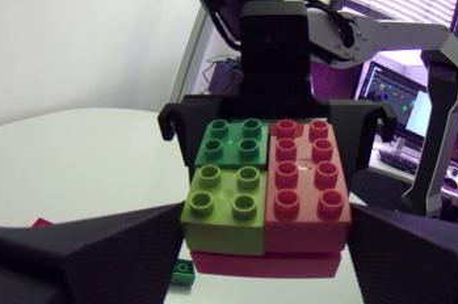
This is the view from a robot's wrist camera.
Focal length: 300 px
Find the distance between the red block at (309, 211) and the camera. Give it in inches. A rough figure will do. Approximately 4 in
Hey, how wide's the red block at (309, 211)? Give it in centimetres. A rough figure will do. Approximately 3 cm
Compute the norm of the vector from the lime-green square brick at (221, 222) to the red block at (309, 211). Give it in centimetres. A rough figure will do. Approximately 3 cm
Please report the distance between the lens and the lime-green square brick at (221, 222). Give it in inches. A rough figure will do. Approximately 4 in
